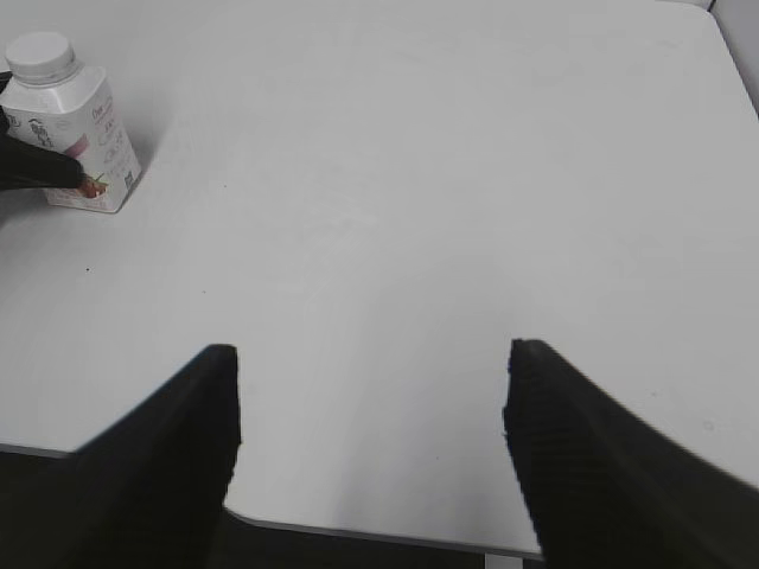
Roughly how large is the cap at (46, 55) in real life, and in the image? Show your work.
Real size ≈ 3.9 cm
Edge pixels: (12, 72), (69, 44)
Size in the image = √((69 - 12)² + (72 - 44)²) = 64 px
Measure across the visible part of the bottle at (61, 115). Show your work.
Real size ≈ 12.7 cm
Edge pixels: (31, 33), (97, 210)
Size in the image = √((97 - 31)² + (210 - 33)²) = 189 px
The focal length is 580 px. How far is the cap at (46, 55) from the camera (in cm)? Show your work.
Distance from the camera = focal length × real size / size in the image = 580 × 3.9 / 64 = 35.3 cm
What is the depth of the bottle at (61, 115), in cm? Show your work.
Distance from the camera = focal length × real size / size in the image = 580 × 12.7 / 189 = 39.0 cm
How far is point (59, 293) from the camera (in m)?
0.407
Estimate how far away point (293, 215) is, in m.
0.459
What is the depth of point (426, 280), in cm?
42.6
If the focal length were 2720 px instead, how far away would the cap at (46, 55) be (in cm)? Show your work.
Distance from the camera = focal length × real size / size in the image = 2720 × 3.9 / 64 = 165.8 cm
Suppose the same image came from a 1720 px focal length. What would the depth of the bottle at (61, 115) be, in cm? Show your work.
Distance from the camera = focal length × real size / size in the image = 1720 × 12.7 / 189 = 115.6 cm
